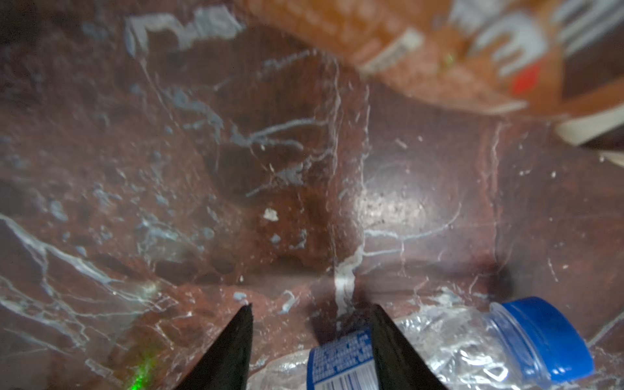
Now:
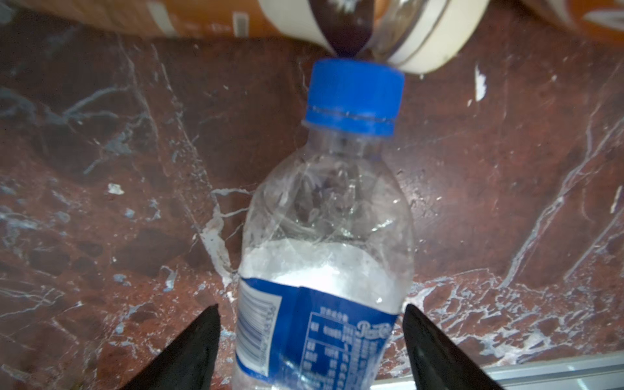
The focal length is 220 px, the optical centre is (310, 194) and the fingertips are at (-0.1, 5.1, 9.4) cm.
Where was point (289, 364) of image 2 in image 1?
out of view
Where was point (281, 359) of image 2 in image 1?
out of view
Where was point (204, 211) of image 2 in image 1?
[348, 247]
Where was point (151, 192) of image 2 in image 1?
[305, 223]
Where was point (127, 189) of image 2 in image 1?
[282, 216]
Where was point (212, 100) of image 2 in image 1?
[403, 148]
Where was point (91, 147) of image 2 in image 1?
[263, 172]
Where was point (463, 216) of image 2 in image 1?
[579, 285]
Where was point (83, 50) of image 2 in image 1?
[296, 79]
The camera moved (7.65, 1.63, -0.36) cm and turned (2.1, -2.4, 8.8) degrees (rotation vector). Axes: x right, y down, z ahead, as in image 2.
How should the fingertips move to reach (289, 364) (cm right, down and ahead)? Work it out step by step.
Match in image 1: out of view, so can't triangulate
Depth ≈ 7.5 cm
Right of the camera ≈ -0.7 cm
Down from the camera ≈ 5.4 cm
From the fingertips = (right, down, depth) - fingertips = (-0.7, 5.4, 7.5) - (-0.1, 5.1, 9.4) = (-0.6, 0.3, -1.9) cm
Would the fingertips close on that exact spot? yes
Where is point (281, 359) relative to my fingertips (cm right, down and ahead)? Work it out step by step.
Match in image 1: out of view, so can't triangulate
Depth ≈ 7.5 cm
Right of the camera ≈ -1.0 cm
Down from the camera ≈ 5.3 cm
From the fingertips = (right, down, depth) - fingertips = (-1.0, 5.3, 7.5) - (-0.1, 5.1, 9.4) = (-0.9, 0.2, -1.9) cm
Would the fingertips close on that exact spot? yes
